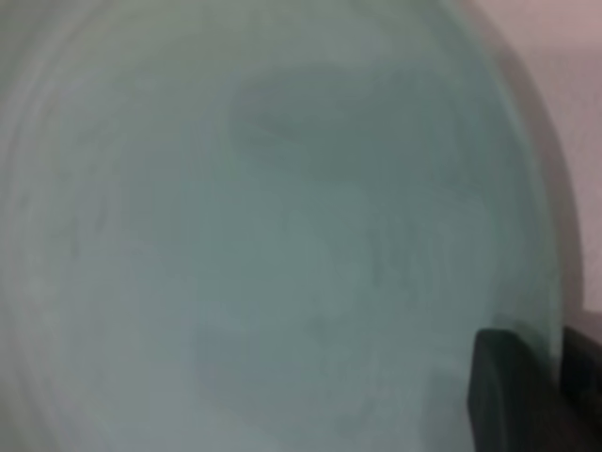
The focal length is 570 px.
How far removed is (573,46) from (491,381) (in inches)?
2.85

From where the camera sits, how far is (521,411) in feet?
0.303

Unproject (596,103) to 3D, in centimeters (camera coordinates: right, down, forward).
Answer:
(6.3, -2.7, 12.1)

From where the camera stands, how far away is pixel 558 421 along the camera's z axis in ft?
0.295

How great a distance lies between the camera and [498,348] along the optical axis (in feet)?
0.372

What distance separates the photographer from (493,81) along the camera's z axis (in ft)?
0.424

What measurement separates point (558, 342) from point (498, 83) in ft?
0.189

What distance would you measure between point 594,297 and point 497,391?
3.7cm

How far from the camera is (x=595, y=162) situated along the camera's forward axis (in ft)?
0.399

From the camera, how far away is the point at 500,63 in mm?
129

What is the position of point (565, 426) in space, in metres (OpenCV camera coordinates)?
(0.041, 0.030, 0.089)

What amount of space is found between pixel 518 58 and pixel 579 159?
26 mm

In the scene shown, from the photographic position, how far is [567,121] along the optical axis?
124 millimetres

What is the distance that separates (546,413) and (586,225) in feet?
0.160

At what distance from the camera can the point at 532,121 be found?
4.98 inches

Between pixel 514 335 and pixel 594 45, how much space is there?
0.063m

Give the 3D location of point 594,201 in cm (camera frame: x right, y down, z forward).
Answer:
(6.3, -0.6, 12.2)

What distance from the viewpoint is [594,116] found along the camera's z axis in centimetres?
12.1
